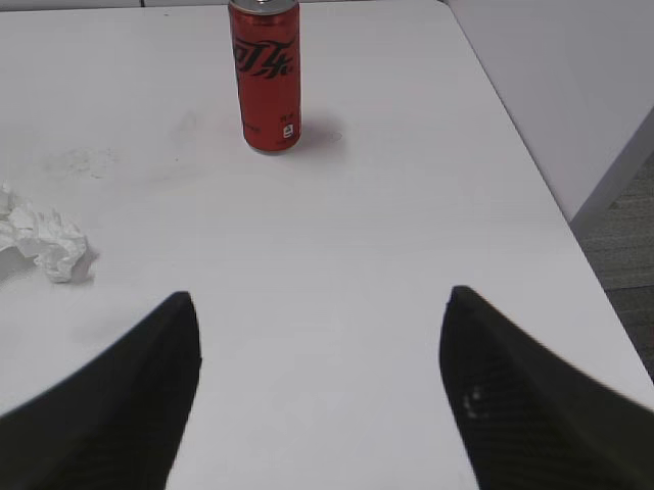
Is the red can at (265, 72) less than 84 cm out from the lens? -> Yep.
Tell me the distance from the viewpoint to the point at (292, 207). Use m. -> 0.430
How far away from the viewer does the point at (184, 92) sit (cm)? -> 52.2
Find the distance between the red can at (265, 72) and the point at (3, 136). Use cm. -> 25.8
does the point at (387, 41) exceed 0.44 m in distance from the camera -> Yep.
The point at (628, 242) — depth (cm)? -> 149.0
